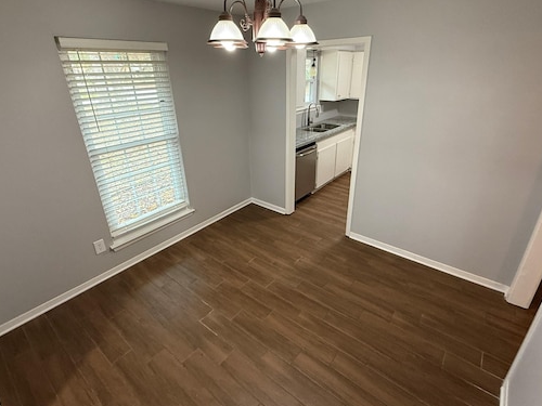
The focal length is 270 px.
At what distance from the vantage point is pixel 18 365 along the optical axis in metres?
1.83

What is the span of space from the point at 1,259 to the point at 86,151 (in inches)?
36.0

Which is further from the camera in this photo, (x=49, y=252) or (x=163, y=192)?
(x=163, y=192)

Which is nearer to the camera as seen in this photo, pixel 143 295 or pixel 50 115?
pixel 50 115

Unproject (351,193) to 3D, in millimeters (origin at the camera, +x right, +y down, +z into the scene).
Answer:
(851, -112, 2829)

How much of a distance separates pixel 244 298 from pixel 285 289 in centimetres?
36

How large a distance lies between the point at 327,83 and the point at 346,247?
286 cm

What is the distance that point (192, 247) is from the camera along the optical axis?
2.96 m

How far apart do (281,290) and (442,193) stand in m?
1.62

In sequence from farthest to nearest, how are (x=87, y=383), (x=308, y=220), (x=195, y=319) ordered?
(x=308, y=220) → (x=195, y=319) → (x=87, y=383)

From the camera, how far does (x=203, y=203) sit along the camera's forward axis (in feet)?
10.5

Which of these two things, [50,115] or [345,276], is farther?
[345,276]

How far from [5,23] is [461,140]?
3150 mm

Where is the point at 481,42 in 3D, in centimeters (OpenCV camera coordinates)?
(144, -110, 176)

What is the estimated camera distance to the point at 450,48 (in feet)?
6.16

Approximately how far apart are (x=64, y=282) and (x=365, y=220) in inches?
110

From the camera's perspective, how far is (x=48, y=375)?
1772mm

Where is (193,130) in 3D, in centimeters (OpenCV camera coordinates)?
(-80, -76, 277)

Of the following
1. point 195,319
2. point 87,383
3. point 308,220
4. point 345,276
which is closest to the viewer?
point 87,383

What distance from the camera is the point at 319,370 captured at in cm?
175

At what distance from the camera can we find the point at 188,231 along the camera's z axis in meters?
3.15

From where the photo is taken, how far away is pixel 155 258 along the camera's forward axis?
2804 millimetres

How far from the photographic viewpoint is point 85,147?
2.09 metres
